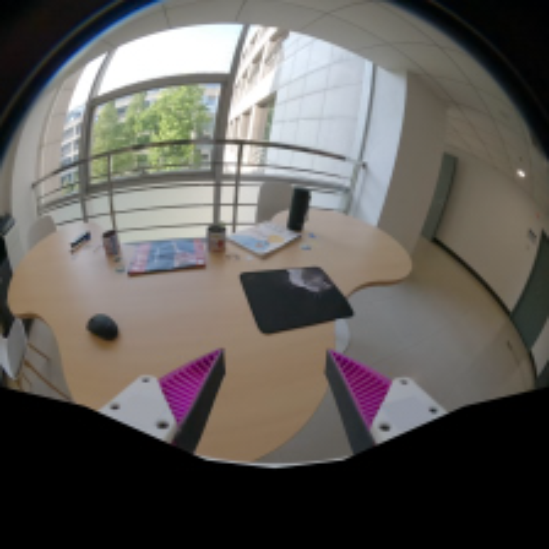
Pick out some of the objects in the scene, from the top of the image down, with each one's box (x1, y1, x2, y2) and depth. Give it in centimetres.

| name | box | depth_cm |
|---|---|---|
| white chair | [255, 181, 294, 223] | 162.6 |
| black cylindrical speaker | [287, 189, 311, 230] | 94.6 |
| colorful book | [228, 221, 301, 255] | 87.7 |
| mug | [208, 225, 225, 252] | 71.7 |
| mug | [103, 230, 120, 255] | 62.5 |
| colorful book | [127, 238, 206, 274] | 72.1 |
| black mouse pad | [240, 267, 353, 333] | 59.7 |
| black computer mouse | [86, 314, 118, 341] | 37.2 |
| white chair | [336, 319, 350, 353] | 155.5 |

